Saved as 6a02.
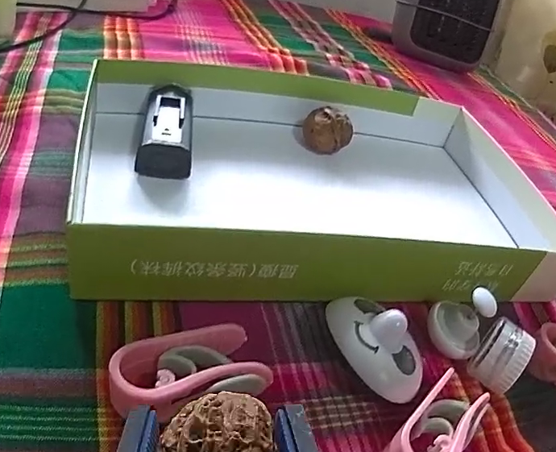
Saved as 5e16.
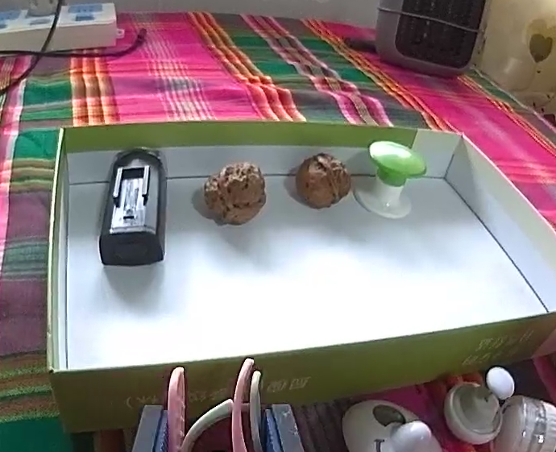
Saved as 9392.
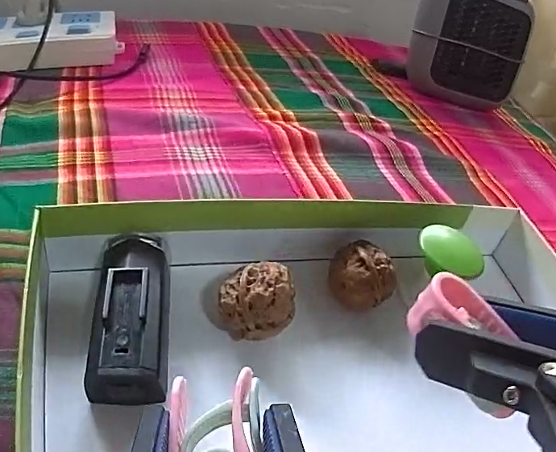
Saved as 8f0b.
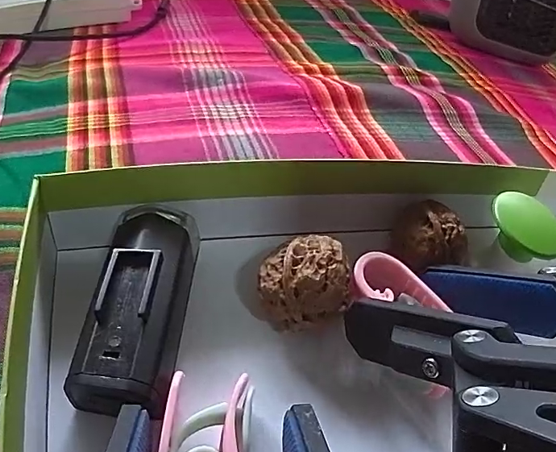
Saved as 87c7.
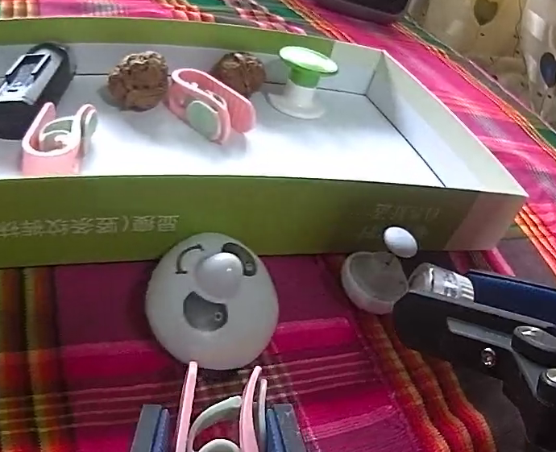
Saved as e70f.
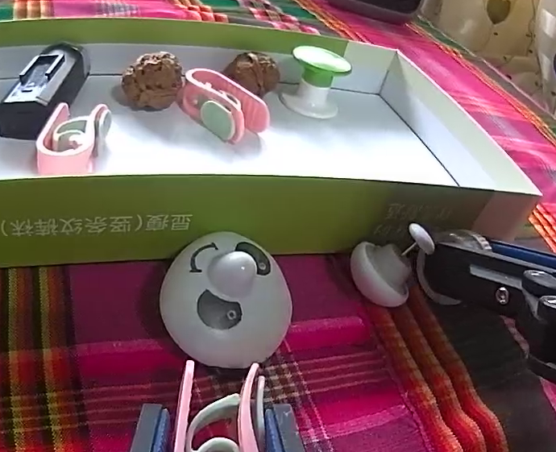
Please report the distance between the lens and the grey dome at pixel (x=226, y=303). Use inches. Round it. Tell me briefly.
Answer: Its depth is about 5 inches.
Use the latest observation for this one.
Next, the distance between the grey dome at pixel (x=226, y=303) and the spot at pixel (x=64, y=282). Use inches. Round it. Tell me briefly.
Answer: About 2 inches apart.
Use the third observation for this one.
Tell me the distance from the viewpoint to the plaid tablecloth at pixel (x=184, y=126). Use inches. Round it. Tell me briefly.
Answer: Looks like 12 inches.
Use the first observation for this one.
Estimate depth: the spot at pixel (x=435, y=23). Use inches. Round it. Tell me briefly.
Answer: Roughly 20 inches from the viewpoint.
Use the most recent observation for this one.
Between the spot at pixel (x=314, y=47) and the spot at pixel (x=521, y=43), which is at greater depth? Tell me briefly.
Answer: My answer is the spot at pixel (x=521, y=43).
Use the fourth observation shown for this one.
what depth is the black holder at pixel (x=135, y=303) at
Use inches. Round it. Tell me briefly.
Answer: Looks like 5 inches.
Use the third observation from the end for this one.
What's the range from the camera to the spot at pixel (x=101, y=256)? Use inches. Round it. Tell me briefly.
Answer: Roughly 7 inches from the viewpoint.
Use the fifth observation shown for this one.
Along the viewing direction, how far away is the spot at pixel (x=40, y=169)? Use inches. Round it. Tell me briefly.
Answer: Around 6 inches.
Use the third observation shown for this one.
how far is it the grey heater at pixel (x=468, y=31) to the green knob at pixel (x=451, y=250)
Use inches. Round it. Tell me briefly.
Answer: That's roughly 12 inches.
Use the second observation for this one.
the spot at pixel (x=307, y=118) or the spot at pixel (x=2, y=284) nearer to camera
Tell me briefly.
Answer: The spot at pixel (x=2, y=284) is closest.
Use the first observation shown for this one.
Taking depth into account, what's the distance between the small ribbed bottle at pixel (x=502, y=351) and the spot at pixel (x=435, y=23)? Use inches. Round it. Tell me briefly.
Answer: Close to 17 inches.
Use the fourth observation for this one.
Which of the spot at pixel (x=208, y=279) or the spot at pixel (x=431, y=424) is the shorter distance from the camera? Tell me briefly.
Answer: That's the spot at pixel (x=431, y=424).
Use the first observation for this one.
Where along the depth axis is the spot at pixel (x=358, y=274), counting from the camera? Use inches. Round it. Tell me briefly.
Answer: About 8 inches from the camera.
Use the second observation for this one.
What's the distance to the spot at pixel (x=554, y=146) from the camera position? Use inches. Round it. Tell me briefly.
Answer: The spot at pixel (x=554, y=146) sits about 18 inches away.
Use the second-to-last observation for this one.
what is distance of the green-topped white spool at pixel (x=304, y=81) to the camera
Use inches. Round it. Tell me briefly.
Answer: I'd say 10 inches.
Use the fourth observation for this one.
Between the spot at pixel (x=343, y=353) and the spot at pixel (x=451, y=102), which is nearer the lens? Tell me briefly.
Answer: The spot at pixel (x=343, y=353) is nearer the lens.
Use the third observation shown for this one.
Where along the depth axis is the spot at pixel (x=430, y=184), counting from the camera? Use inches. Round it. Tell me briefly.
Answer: I'd say 13 inches.
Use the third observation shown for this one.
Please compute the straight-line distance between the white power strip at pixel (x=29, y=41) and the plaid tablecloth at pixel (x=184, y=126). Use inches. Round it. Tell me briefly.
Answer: That's roughly 6 inches.
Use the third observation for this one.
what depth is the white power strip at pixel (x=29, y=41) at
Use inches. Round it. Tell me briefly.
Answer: I'd say 13 inches.
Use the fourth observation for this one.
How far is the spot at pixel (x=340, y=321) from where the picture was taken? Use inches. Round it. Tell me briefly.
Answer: The camera is 6 inches from the spot at pixel (x=340, y=321).
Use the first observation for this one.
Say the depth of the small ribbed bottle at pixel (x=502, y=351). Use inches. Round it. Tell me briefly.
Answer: Approximately 7 inches.
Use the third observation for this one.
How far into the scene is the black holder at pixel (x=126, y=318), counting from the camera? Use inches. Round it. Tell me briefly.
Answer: Roughly 6 inches from the viewpoint.
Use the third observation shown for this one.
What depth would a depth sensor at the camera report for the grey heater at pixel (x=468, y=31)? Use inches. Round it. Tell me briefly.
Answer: It's 16 inches away.
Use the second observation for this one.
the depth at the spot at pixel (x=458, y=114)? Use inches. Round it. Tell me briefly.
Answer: 17 inches, roughly.
